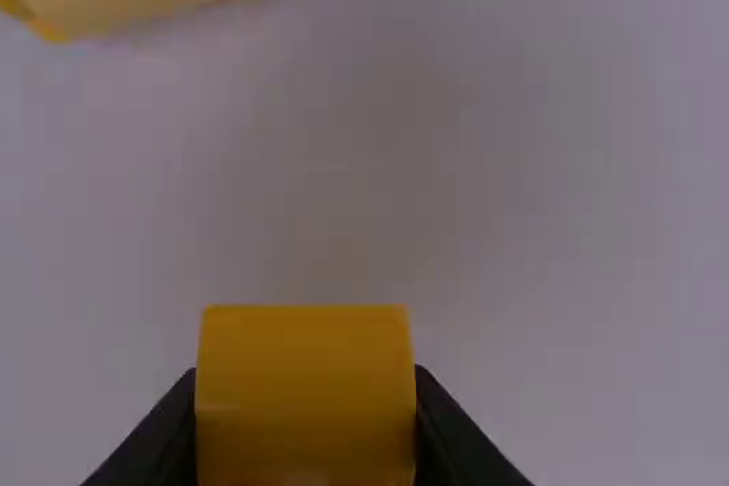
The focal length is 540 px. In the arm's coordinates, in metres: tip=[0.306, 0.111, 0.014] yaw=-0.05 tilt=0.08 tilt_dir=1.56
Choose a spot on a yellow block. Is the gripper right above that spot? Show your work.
Yellow block: pixel (306, 391)
Where the gripper would land: (311, 397)
Gap right in the picture ≈ -0.001 m
Gap up in the picture ≈ 0.013 m
Picture right, in the arm's axes = (cos(yaw), sin(yaw)) = (cos(-0.05), sin(-0.05)) = (0.999, -0.050)
Picture up, in the arm's axes = (-sin(yaw), cos(yaw)) = (0.050, 0.999)
Move = gap right × picture right + gap up × picture up = -0.001 × (0.999, -0.050) + 0.013 × (0.050, 0.999) = (0.000, 0.013) m
Goal = tip + move = (0.306, 0.111) + (0.000, 0.013) = (0.306, 0.124) m
Distance to move = √(0.000² + 0.013²) = 0.013 m
Lined up (within 0.02 m)? 0.013 < 0.02, so yes
